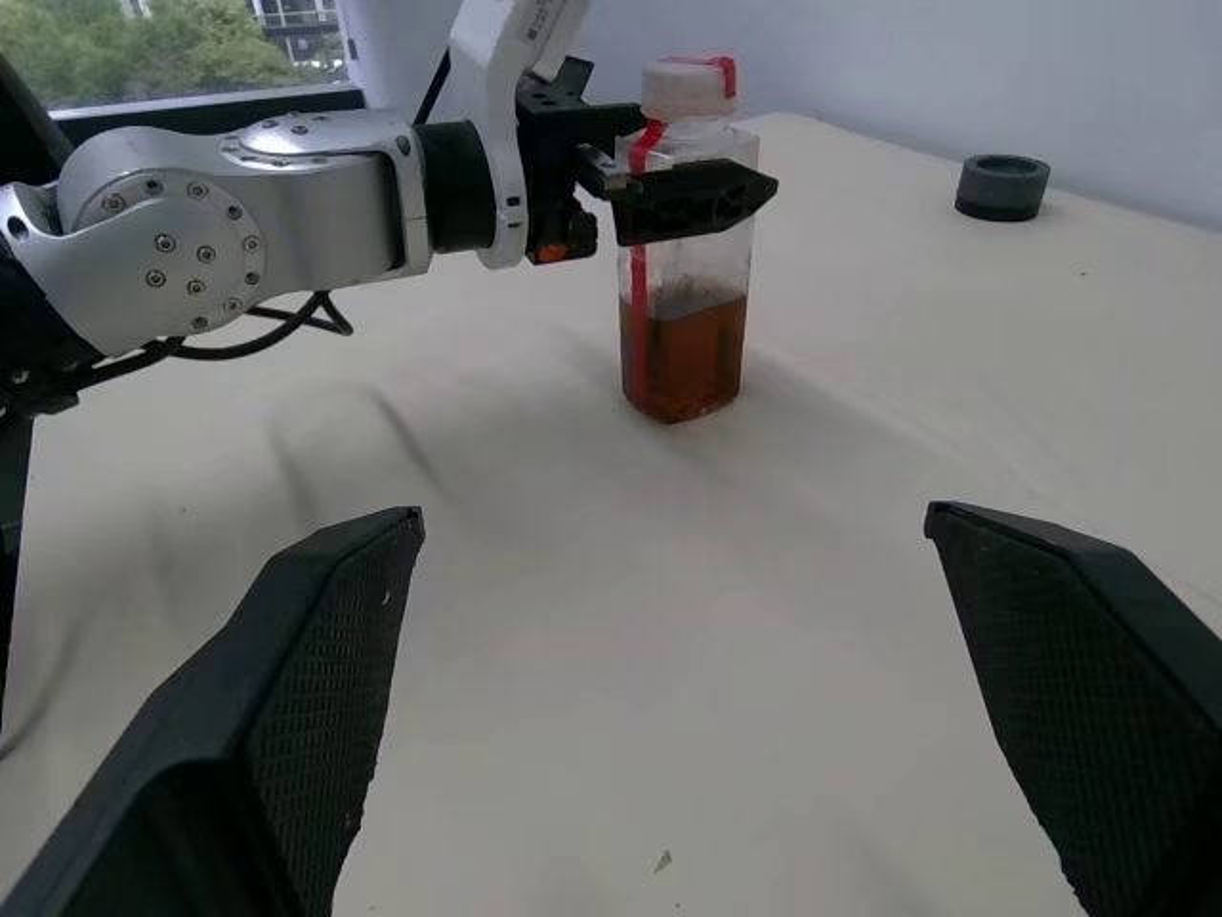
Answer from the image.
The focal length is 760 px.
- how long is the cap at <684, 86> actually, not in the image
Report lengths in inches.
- 1.5 inches.
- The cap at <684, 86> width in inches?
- 0.9 inches.
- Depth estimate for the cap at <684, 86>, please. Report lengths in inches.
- 11.5 inches.
